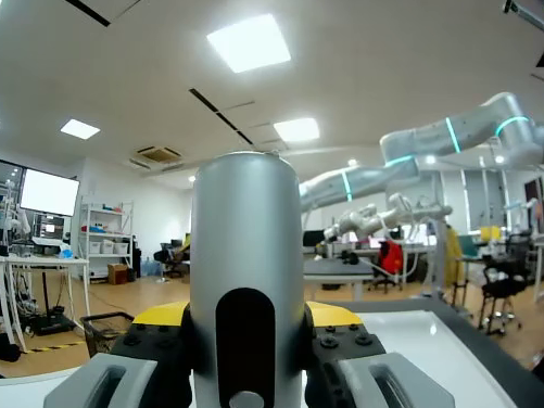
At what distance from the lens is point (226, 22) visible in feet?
4.689

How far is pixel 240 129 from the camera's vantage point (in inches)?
132.46

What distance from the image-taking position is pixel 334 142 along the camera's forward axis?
3.817m

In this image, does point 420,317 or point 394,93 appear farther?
point 394,93

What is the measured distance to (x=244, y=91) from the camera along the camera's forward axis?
244.2 cm

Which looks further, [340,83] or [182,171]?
[182,171]

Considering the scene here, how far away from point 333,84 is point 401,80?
0.829 meters

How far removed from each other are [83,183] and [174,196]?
2.500 m

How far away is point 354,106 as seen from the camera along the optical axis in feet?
8.980

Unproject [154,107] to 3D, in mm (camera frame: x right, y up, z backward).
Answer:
(-1503, 1269, -2530)

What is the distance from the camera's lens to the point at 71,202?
1578 mm

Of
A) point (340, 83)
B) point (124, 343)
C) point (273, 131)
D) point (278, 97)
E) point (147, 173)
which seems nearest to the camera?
point (124, 343)

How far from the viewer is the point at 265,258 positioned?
8.0 cm

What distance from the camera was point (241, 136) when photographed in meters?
3.575

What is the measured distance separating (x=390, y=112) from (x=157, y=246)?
18.177 feet

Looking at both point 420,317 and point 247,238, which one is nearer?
point 247,238

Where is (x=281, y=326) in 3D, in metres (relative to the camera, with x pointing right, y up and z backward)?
(0.004, -0.044, -0.075)

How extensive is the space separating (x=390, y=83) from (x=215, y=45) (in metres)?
1.938

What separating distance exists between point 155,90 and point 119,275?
344.9 cm

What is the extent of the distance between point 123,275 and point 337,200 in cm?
452.6

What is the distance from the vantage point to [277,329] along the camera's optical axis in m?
0.073

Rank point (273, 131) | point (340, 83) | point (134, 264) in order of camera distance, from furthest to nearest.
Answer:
point (134, 264) > point (273, 131) > point (340, 83)

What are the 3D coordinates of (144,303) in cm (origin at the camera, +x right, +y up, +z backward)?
(-179.6, -144.1, -271.5)
